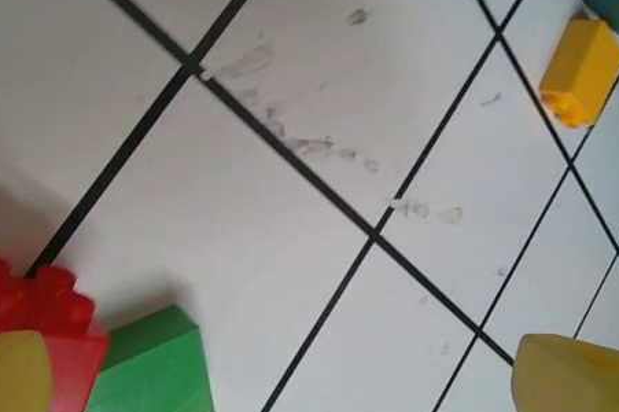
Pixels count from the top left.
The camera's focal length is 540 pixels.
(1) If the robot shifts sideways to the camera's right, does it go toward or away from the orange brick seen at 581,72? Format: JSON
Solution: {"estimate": "toward"}
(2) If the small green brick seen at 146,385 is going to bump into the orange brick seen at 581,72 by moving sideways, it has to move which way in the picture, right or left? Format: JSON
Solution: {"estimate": "right"}
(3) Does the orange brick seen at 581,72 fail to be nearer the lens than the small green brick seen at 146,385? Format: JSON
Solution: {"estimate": "yes"}
